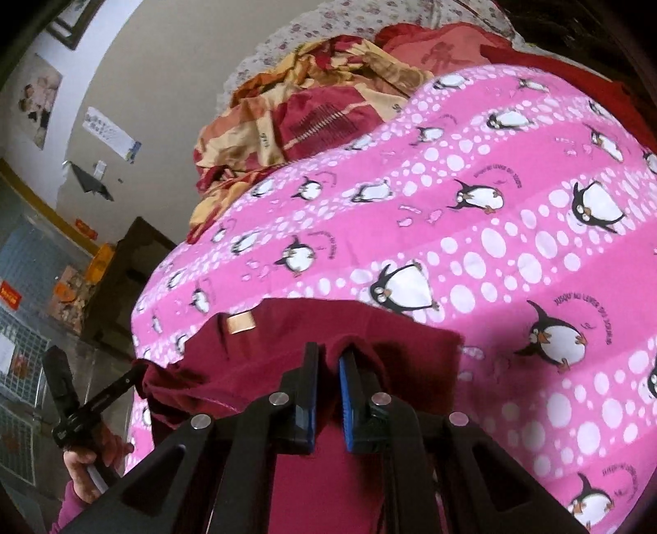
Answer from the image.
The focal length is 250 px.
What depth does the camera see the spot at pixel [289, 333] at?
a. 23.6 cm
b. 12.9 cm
a
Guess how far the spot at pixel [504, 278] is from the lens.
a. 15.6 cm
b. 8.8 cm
a
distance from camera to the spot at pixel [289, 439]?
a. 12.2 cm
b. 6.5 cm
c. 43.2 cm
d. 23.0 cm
b
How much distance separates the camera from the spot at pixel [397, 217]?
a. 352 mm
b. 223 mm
b
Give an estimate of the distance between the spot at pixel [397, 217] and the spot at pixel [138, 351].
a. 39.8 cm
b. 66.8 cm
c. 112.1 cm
b
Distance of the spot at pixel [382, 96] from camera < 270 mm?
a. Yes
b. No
b
